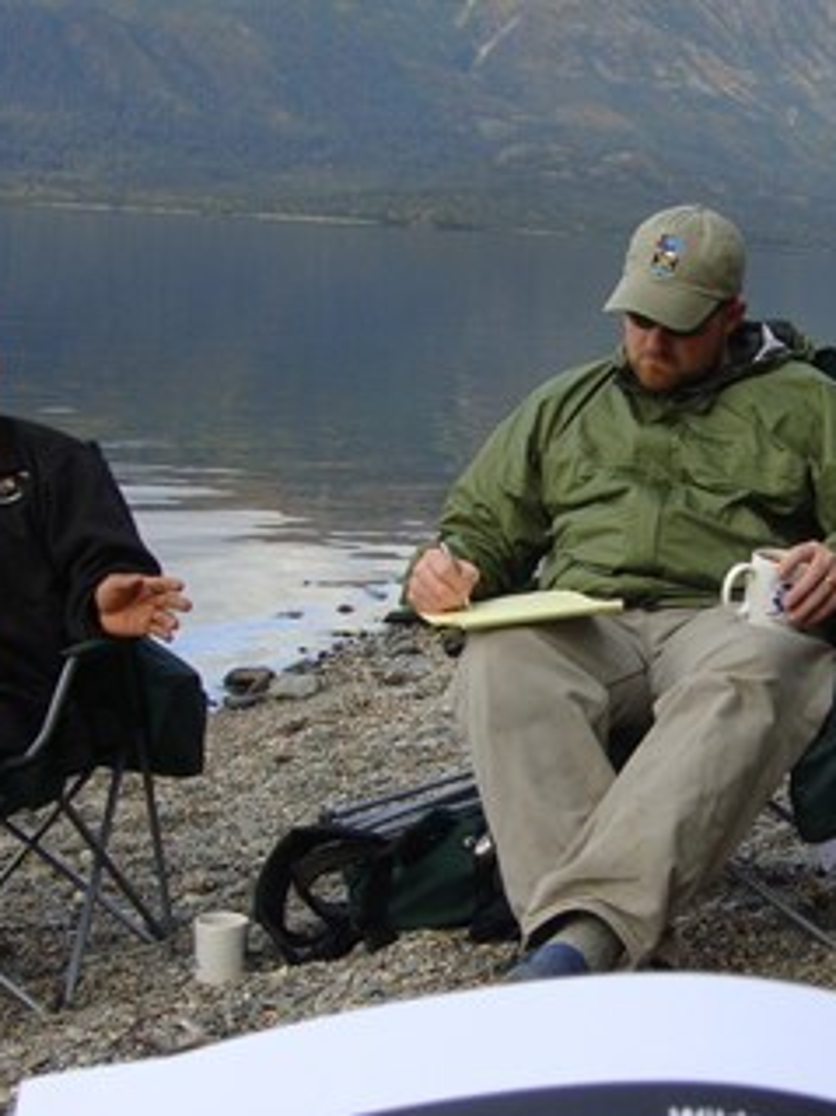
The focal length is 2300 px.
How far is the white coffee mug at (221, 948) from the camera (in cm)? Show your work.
Opposite edges: (221, 910), (221, 986)
True size ≈ 14.2 cm
Size in pixels = 986 − 910 = 76 px
Depth = focal length × true size / size in pixels = 2300 × 14.2 / 76 = 429.7 cm
